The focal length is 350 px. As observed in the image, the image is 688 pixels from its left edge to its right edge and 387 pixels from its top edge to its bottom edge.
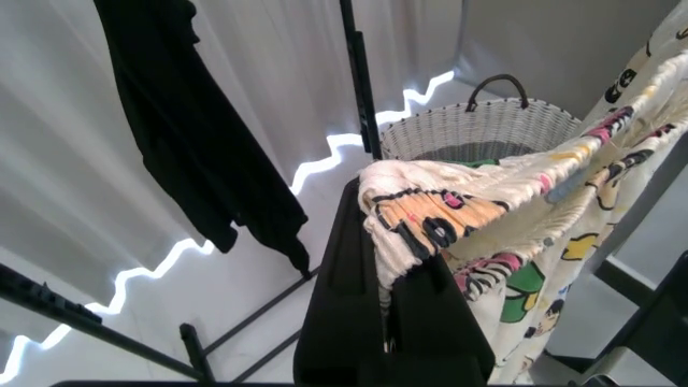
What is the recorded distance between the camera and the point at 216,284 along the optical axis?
4.040 feet

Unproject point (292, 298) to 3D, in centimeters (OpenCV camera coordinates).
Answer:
(-15.9, 34.4, 114.8)

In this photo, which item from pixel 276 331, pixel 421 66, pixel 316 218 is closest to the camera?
pixel 276 331

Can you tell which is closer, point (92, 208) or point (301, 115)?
point (92, 208)

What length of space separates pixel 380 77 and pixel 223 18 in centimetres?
71.3

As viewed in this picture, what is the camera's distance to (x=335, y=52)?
1327mm

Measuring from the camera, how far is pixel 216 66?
1085 millimetres

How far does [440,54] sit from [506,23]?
12.18 inches

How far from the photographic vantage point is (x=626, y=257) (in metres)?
0.90

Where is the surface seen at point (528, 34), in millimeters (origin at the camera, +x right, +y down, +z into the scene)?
(743, -631, 1378)

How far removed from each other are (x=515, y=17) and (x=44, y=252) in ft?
6.13

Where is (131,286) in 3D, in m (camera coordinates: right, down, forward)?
(-0.777, 0.345, 1.286)

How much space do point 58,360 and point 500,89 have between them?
6.568 feet

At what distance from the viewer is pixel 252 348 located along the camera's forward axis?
106.8 cm

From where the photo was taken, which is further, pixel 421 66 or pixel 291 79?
pixel 421 66

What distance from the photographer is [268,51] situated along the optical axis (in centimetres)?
116.2

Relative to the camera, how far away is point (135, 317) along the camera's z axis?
1.20 m

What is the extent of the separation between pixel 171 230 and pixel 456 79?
58.14 inches

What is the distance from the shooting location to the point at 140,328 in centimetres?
117.5

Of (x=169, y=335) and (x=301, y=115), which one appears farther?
(x=301, y=115)

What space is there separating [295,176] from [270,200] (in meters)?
0.74

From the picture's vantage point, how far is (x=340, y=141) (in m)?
1.57

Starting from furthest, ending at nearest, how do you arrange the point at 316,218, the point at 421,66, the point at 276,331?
the point at 421,66, the point at 316,218, the point at 276,331
